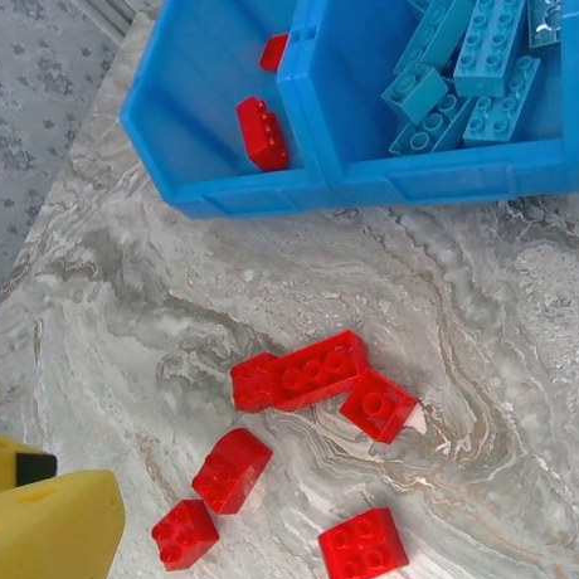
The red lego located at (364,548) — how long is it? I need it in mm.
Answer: Looks like 44 mm.
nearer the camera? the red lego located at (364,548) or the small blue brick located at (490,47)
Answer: Looks like the red lego.
